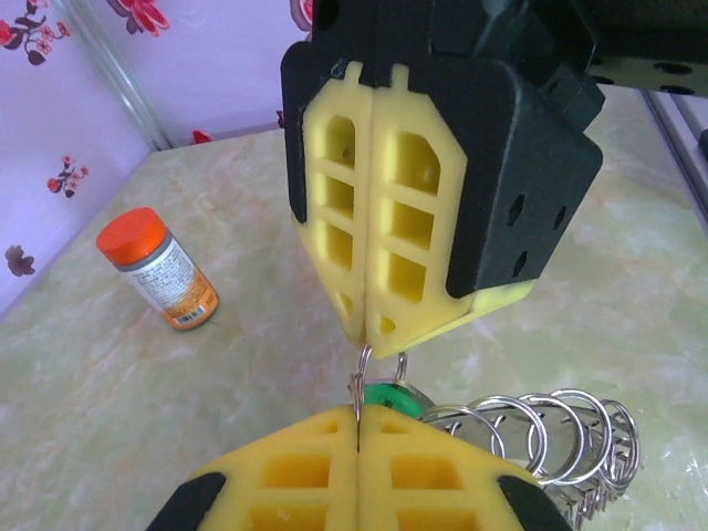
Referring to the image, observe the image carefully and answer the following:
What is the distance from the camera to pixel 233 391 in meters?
0.341

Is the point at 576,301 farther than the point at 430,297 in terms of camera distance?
Yes

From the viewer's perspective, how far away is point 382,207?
0.271ft

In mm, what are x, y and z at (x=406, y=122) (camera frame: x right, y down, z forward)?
(9, -24, 71)

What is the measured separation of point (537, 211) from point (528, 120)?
0.078 feet

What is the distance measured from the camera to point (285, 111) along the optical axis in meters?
0.093

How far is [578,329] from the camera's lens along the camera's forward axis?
29.3 centimetres

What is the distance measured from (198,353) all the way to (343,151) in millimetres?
332

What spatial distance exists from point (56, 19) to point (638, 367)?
81.3 centimetres

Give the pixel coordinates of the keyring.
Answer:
(553, 431)

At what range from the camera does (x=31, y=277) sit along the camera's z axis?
56.6 cm

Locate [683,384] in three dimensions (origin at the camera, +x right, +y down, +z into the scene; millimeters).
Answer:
(191, 69, 250)

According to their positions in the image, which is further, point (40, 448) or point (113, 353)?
point (113, 353)

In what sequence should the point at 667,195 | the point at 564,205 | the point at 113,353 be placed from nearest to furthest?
the point at 564,205 → the point at 667,195 → the point at 113,353

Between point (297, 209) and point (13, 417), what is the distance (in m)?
0.440

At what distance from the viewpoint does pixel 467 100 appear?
6.3 centimetres

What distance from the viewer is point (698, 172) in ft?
1.174

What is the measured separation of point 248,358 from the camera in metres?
0.360
